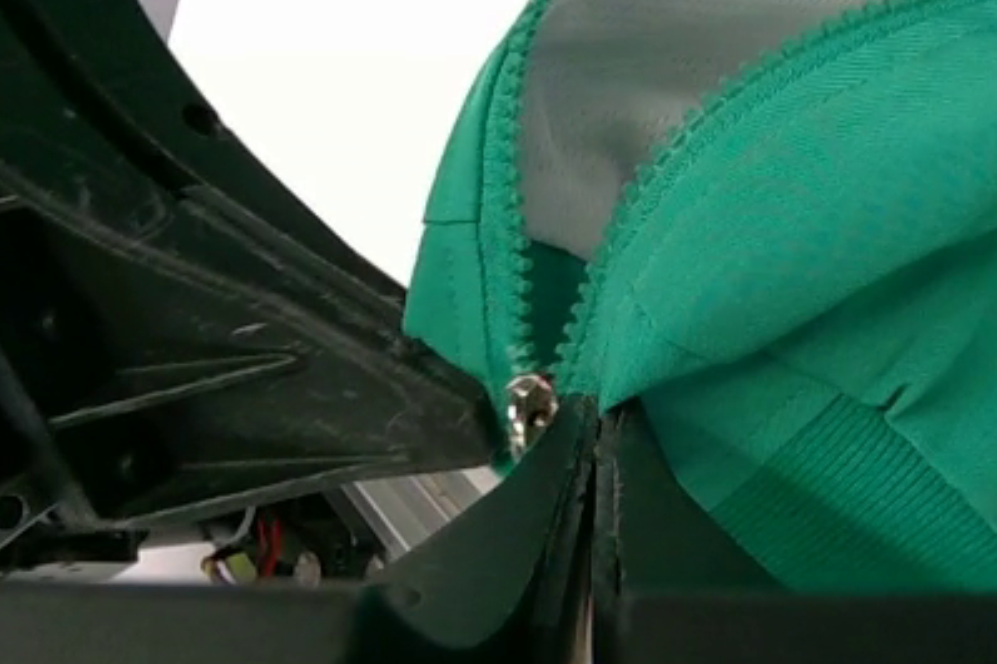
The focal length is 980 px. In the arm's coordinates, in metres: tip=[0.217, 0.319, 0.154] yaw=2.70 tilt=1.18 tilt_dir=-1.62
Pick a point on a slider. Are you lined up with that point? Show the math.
Slider: at (524, 412)
Spot straight below the gripper: (988, 430)
Error right in the picture ≈ -0.007 m
Error up in the picture ≈ 0.001 m
Picture right, in the arm's axes = (cos(yaw), sin(yaw)) = (cos(2.70), sin(2.70)) = (-0.904, 0.427)
Picture up, in the arm's axes = (-sin(yaw), cos(yaw)) = (-0.427, -0.904)
Move = error right × picture right + error up × picture up = -0.007 × (-0.904, 0.427) + 0.001 × (-0.427, -0.904) = (0.006, -0.004) m
New position = tip + move = (0.217, 0.319) + (0.006, -0.004) = (0.223, 0.315) m
Distance to move = √(0.006² + (-0.004)²) = 0.007 m
Lined up (within 0.02 m)? 0.007 < 0.02, so yes
